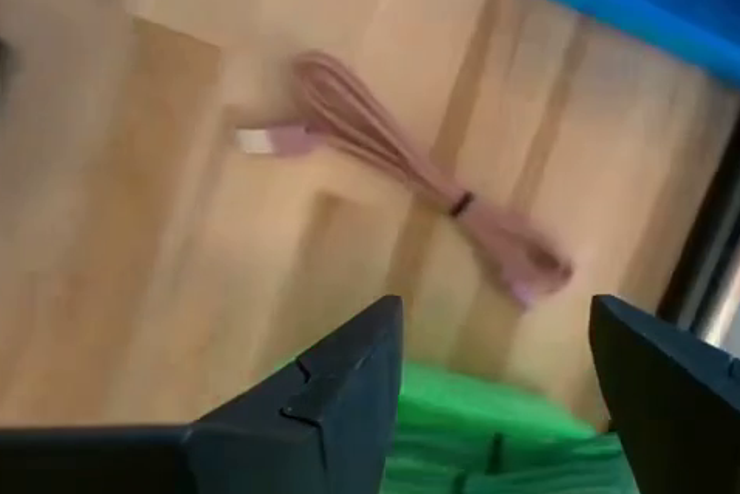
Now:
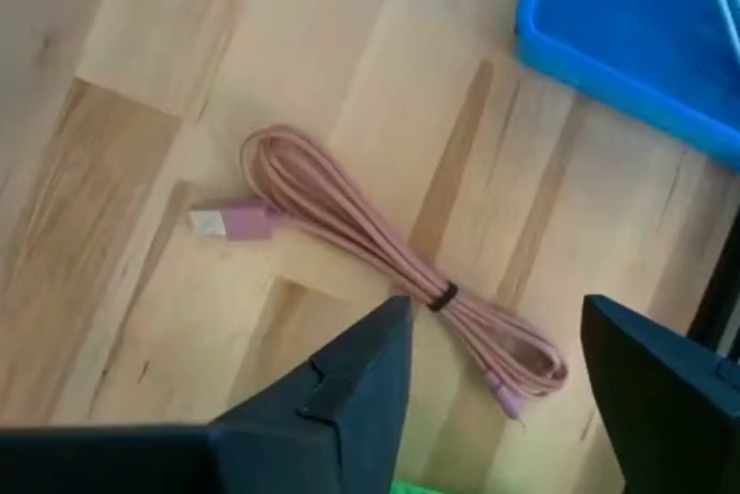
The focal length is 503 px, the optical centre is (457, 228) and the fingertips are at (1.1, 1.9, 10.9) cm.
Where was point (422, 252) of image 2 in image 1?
[442, 165]
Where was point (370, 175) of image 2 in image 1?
[393, 96]
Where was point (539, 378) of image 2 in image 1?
[549, 275]
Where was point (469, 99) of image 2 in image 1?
[480, 26]
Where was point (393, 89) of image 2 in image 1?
[411, 16]
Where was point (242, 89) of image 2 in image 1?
[278, 20]
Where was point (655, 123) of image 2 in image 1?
[654, 41]
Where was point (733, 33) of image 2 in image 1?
out of view
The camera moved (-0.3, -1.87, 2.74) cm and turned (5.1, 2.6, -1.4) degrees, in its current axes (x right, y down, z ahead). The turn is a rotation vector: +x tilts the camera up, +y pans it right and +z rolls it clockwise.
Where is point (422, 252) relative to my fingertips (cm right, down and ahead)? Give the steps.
Same point in image 1: (442, 165)
Lens distortion: small
With the camera's turn undone = (442, 165) rotated by (-5.1, -2.6, 1.4) degrees = (420, 209)
Shift in y = 209 − 252 = -43 px
Pixels from centre = 209 − 228 = -19 px
Depth = (focal length × move down − pixels from centre × move ahead) ÷ shift = (503 × (-1.87) − (-19) × 2.74) ÷ (-43) = (-940.61 − (-52.06)) ÷ (-43) = -888.55 ÷ (-43) = 20.7 cm
Right of the camera = (x − centre x) × depth ÷ focal length = (422 − 457) × 20.7 ÷ 503 = -1.4 cm
Down from the camera = (y − centre y) × depth ÷ focal length = (252 − 228) × 20.7 ÷ 503 = 1.0 cm
From the fingertips = (right, down, depth) − fingertips = (-1.4, 1.0, 20.7) − (1.1, 1.9, 10.9) = (-2.5, -0.9, 9.8) cm
Between the fingers? no
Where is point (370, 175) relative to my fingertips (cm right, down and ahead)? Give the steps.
Same point in image 1: (393, 96)
Lens distortion: small
With the camera's turn undone = (393, 96) rotated by (-5.1, -2.6, 1.4) degrees = (374, 140)
Shift in y = 140 − 175 = -35 px
Pixels from centre = 140 − 228 = -88 px
Depth = (focal length × move down − pixels from centre × move ahead) ÷ shift = (503 × (-1.87) − (-88) × 2.74) ÷ (-35) = (-940.61 − (-241.12)) ÷ (-35) = -699.49 ÷ (-35) = 20.0 cm
Right of the camera = (x − centre x) × depth ÷ focal length = (370 − 457) × 20.0 ÷ 503 = -3.5 cm
Down from the camera = (y − centre y) × depth ÷ focal length = (175 − 228) × 20.0 ÷ 503 = -2.1 cm
From the fingertips = (right, down, depth) − fingertips = (-3.5, -2.1, 20.0) − (1.1, 1.9, 10.9) = (-4.6, -4.0, 9.1) cm
Between the fingers? no
